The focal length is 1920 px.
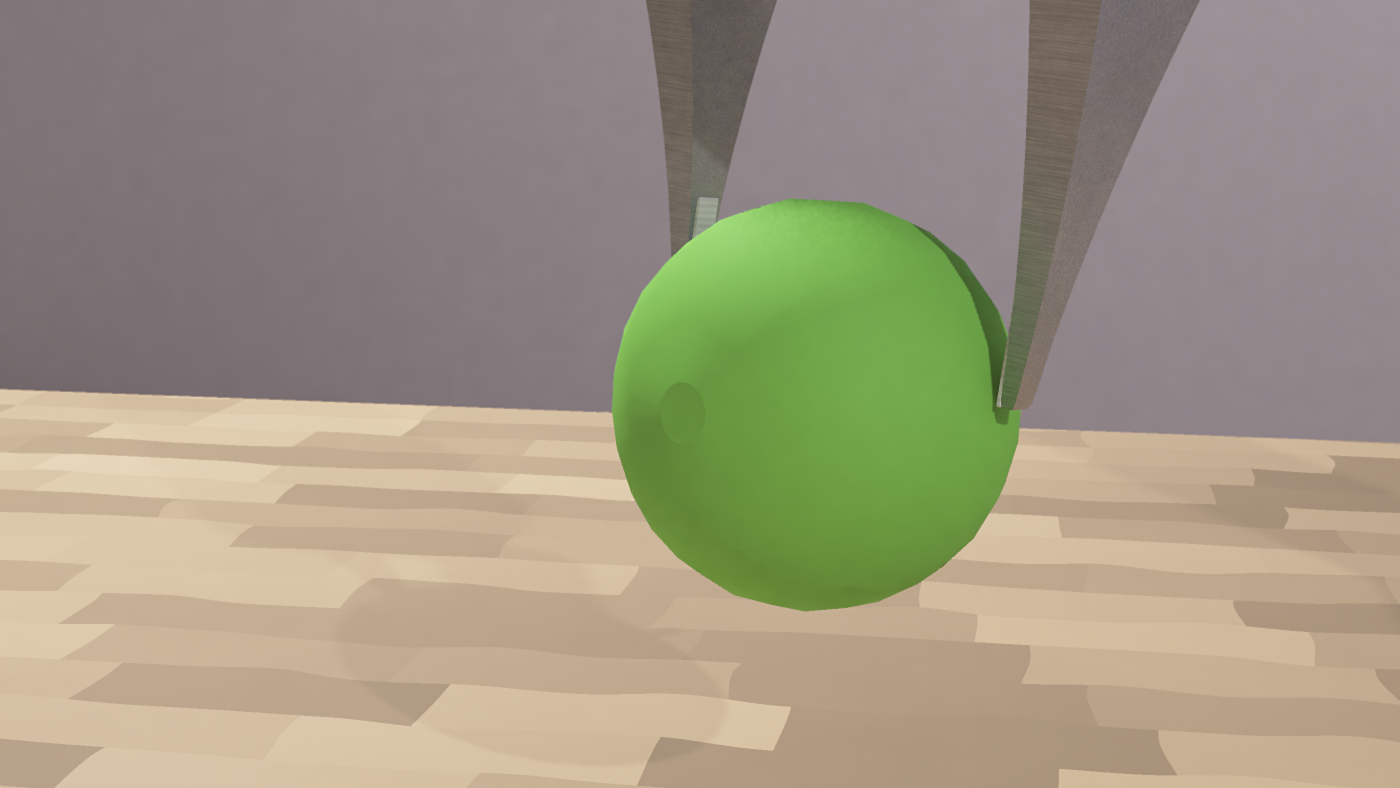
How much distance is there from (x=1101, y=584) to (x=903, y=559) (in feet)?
0.766

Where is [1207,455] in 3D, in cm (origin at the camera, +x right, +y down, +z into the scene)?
(18.9, 2.3, 71.2)

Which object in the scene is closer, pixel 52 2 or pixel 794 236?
pixel 794 236

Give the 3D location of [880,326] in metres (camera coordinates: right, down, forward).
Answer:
(0.031, -0.011, 0.326)

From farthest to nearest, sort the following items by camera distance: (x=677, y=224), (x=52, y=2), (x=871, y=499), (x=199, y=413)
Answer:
1. (x=52, y=2)
2. (x=199, y=413)
3. (x=677, y=224)
4. (x=871, y=499)

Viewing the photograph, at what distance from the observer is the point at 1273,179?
2752 mm

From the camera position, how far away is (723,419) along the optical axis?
32.9cm

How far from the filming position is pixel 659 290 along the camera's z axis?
0.347 m

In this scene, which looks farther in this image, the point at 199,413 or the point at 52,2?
the point at 52,2

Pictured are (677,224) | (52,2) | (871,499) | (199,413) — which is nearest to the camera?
(871,499)

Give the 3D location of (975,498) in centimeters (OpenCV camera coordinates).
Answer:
(4.9, 1.8, 33.9)

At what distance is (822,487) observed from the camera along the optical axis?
0.325 m

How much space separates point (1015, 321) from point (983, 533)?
0.936ft

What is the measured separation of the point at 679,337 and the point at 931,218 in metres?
2.689

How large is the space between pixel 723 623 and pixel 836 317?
209 millimetres

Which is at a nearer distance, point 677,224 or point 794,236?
point 794,236

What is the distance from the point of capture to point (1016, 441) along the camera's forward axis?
1.153ft

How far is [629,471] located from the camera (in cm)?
35.2

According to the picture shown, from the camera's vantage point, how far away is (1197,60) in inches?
108.99

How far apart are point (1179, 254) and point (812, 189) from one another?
59.1cm

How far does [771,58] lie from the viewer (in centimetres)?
305.7

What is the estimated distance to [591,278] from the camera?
327.5 centimetres

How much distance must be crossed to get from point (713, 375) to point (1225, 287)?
2600mm
